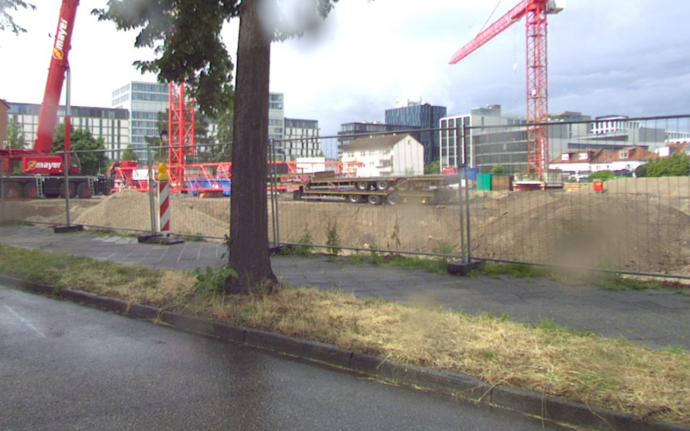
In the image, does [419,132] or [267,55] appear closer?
[267,55]

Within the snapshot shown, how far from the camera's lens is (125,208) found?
110 ft

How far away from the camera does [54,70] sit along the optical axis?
4680cm

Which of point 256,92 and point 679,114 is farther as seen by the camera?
point 679,114

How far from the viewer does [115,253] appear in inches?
416

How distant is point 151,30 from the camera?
7.81 meters

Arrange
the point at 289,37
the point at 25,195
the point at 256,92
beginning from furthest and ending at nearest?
the point at 25,195 → the point at 289,37 → the point at 256,92

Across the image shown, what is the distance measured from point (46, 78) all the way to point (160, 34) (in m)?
45.3

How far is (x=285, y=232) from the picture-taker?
38.6m

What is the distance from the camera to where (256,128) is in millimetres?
6420

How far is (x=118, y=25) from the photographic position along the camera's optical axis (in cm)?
767

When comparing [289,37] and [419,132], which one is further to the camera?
[419,132]

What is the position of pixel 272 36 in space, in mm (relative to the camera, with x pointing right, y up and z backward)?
(-811, 1964, -6631)

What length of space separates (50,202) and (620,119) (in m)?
45.3

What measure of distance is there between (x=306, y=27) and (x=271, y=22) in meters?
2.04

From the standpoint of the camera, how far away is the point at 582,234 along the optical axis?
29.1 meters

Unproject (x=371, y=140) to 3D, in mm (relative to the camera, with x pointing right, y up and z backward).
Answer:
(386, 1112, -9336)

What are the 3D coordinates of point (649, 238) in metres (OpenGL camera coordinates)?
(13.89, -0.93, -30.56)

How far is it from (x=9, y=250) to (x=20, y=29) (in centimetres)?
871

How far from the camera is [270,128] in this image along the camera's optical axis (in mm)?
6469

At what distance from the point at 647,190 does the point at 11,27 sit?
3124 inches

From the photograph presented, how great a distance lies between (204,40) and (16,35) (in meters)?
11.4

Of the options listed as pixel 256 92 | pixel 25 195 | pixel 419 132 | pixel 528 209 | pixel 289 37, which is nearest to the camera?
pixel 256 92
